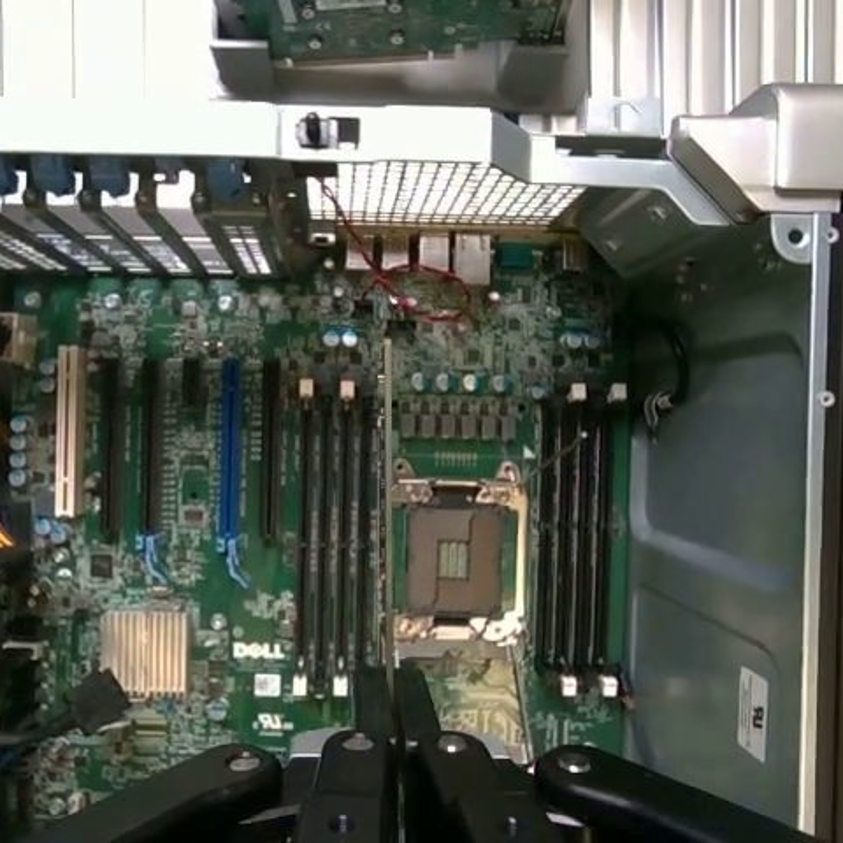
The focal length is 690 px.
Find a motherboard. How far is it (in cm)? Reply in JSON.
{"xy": [287, 483], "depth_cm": 36.0}
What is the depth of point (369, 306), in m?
0.345
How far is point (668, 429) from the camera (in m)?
0.329
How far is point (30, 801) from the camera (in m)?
0.357
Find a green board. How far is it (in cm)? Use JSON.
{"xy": [313, 30], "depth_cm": 33.3}
